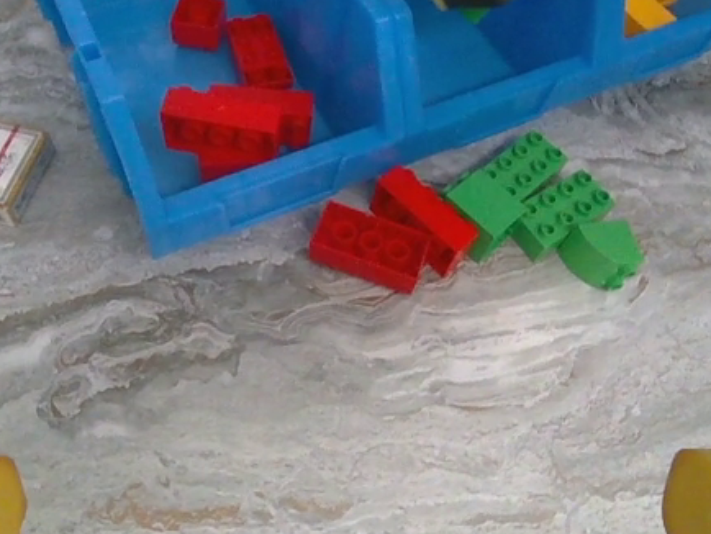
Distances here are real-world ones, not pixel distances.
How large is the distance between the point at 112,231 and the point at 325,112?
154mm

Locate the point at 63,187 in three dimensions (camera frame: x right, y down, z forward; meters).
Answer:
(-0.177, -0.048, 0.381)

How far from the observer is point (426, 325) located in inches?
14.59

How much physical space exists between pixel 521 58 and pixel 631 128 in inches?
3.70

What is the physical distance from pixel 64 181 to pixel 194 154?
0.080 m

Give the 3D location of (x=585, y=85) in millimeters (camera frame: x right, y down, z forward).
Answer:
(151, -119, 423)

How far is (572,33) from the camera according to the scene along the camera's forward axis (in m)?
0.410

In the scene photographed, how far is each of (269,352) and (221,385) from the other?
0.031 meters

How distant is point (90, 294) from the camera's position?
1.154 feet

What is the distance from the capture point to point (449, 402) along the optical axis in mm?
351

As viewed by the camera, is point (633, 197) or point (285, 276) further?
point (633, 197)

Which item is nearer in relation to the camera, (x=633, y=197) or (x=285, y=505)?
(x=285, y=505)

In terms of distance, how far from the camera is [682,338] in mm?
388

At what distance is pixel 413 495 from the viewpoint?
32.6cm

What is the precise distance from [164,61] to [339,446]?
0.282 metres

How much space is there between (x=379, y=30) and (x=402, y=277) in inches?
5.19

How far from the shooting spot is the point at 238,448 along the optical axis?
32.4cm

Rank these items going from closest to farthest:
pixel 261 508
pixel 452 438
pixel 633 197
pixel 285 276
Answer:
pixel 261 508 < pixel 452 438 < pixel 285 276 < pixel 633 197

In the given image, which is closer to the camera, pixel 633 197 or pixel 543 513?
pixel 543 513

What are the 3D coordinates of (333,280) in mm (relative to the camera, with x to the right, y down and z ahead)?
(-13, 8, 376)

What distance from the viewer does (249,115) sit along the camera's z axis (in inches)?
13.44

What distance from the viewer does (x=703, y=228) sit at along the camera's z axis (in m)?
0.430

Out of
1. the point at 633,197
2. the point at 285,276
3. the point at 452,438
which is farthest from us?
the point at 633,197
